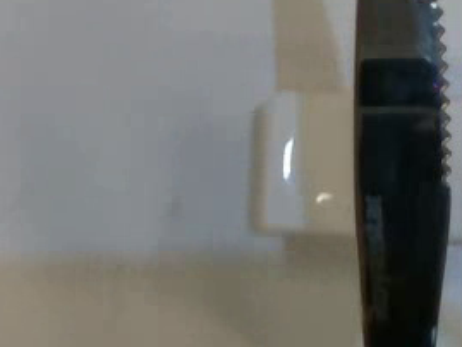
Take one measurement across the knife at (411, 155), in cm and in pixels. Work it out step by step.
True size ≈ 1.3 cm
Opposite edges: (356, 155), (447, 155)
Apparent size = 447 − 356 = 91 px
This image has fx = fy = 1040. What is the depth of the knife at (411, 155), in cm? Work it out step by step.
Depth = focal length × true size / apparent size = 1040 × 1.3 / 91 = 14.9 cm
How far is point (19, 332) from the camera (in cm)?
25.2
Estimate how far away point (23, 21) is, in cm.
25.0
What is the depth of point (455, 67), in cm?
24.0
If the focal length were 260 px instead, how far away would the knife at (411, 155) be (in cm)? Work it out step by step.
Depth = focal length × true size / apparent size = 260 × 1.3 / 91 = 3.7 cm
